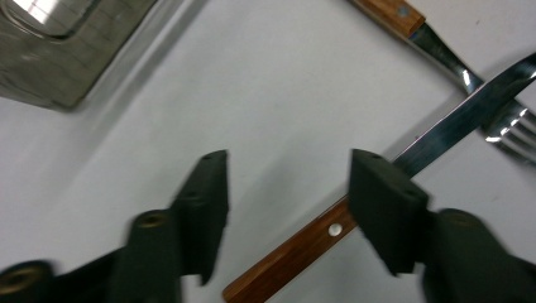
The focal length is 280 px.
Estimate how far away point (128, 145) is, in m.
0.148
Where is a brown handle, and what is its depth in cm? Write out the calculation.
Pixel: (285, 261)
Endpoints: (283, 244), (302, 269)
Apparent size = √((302 − 283)² + (269 − 244)²) = 31 px
Physical size ≈ 1.5 cm
Depth = focal length × physical size ÷ apparent size = 280 × 1.5 ÷ 31 = 13.5 cm
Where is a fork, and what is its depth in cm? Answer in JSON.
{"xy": [508, 129], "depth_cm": 13.2}
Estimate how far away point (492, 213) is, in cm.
13.1
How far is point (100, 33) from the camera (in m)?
0.133
